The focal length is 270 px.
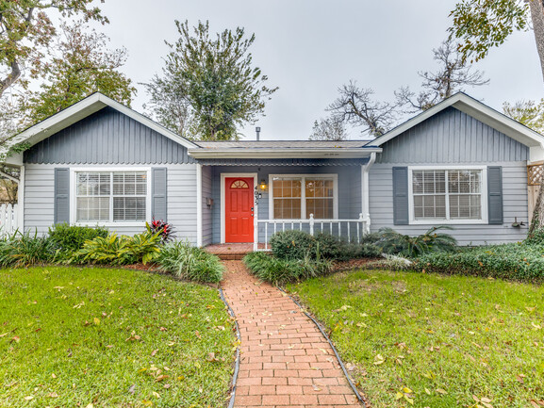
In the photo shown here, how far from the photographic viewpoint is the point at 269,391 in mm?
2228

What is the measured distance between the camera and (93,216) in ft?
25.0

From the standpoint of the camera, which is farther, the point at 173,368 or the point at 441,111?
the point at 441,111

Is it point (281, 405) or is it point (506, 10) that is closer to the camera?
point (281, 405)

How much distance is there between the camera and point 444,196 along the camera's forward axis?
7428 mm

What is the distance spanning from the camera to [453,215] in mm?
7403

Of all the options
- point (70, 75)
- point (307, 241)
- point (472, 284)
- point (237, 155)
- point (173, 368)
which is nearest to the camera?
point (173, 368)

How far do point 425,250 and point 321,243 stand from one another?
244cm

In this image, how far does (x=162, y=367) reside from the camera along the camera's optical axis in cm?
256

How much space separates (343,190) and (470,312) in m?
5.66

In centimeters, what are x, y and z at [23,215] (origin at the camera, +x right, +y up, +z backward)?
(-651, -30, -750)

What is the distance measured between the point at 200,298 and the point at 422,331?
3113 millimetres

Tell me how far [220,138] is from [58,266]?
13.7 metres

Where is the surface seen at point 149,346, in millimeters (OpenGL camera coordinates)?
(-1276, -1490, -2935)

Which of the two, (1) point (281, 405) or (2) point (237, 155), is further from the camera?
(2) point (237, 155)

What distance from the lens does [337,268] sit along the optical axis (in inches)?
222

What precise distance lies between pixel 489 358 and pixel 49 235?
862 centimetres

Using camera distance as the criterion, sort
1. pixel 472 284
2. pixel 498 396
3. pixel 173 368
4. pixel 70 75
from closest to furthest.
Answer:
pixel 498 396, pixel 173 368, pixel 472 284, pixel 70 75

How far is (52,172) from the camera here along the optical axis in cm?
755

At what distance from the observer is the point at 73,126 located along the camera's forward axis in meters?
7.54

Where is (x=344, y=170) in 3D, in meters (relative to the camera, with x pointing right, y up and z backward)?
(2.36, 1.10, -8.77)

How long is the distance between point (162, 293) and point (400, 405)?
3701 millimetres

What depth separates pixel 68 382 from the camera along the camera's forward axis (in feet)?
7.85
